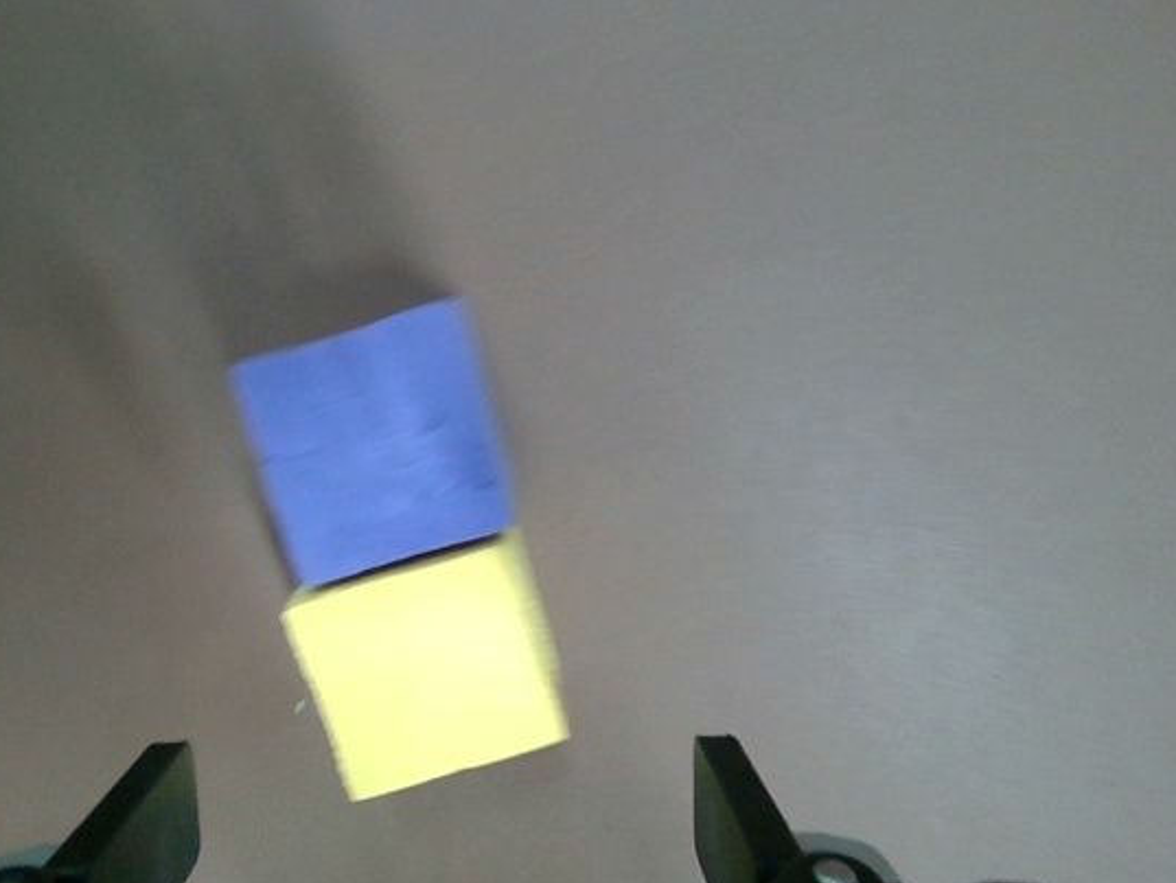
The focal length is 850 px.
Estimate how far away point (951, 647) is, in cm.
28.2
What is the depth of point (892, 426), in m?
0.27
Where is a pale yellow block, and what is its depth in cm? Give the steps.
Position in the image: (425, 656)
Endpoints: (399, 568), (457, 770)
Span in the image = √((457 - 399)² + (770 - 568)²) = 210 px
Real span ≈ 6.0 cm
Depth = focal length · real span / span in the image = 850 · 6.0 / 210 = 24.3 cm
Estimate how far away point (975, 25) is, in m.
0.25
